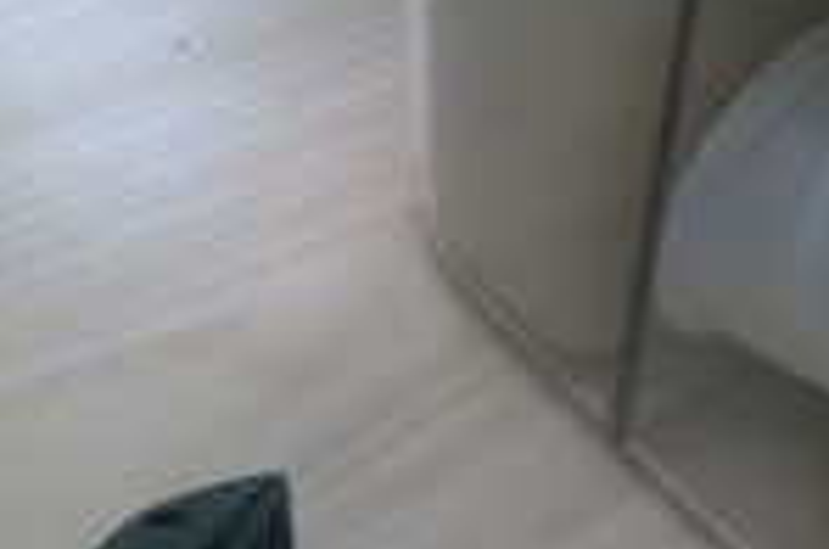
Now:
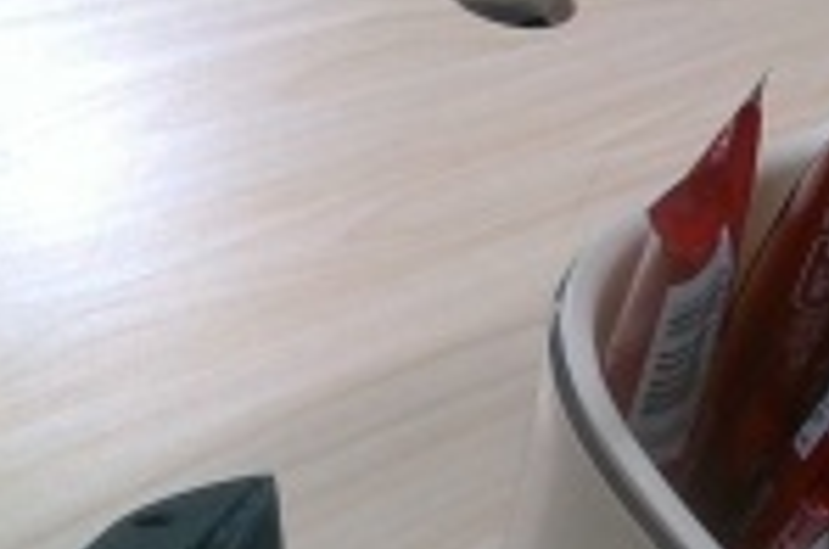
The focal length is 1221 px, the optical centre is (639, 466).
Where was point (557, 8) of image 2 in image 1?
out of view
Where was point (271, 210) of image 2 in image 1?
out of view
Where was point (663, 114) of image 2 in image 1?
out of view
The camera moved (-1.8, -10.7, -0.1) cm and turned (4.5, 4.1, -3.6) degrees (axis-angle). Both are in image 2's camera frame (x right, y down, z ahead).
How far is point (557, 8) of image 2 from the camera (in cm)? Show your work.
In image 1: out of view, so can't triangulate
Depth by eye ≈ 45.7 cm
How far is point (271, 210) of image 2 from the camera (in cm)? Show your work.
In image 1: out of view, so can't triangulate
Depth by eye ≈ 34.0 cm
